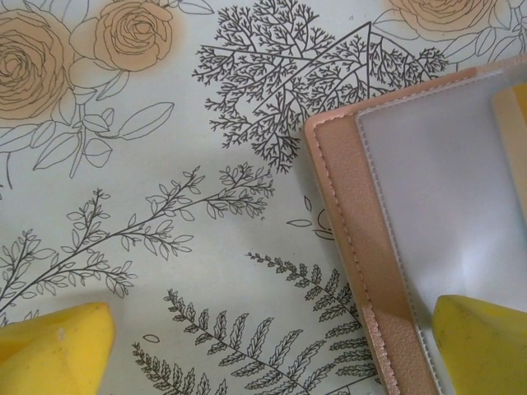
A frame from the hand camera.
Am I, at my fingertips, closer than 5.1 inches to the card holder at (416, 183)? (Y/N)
Y
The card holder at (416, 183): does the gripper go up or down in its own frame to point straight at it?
up
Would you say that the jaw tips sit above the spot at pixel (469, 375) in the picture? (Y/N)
Y
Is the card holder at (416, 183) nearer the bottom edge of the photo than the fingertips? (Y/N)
N
